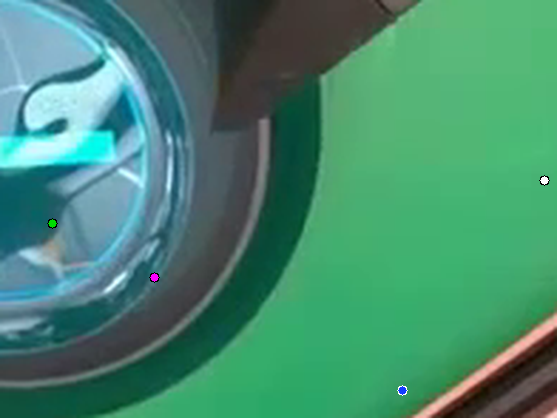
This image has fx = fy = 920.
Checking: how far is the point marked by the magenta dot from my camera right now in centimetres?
~33.9 cm

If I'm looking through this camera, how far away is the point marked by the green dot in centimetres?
~34.0 cm

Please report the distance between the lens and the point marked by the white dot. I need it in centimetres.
~36.8 cm

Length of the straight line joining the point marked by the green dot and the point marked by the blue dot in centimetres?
~16.5 cm

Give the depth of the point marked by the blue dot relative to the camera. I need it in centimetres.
~39.8 cm

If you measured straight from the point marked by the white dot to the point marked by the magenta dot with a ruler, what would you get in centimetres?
~15.4 cm

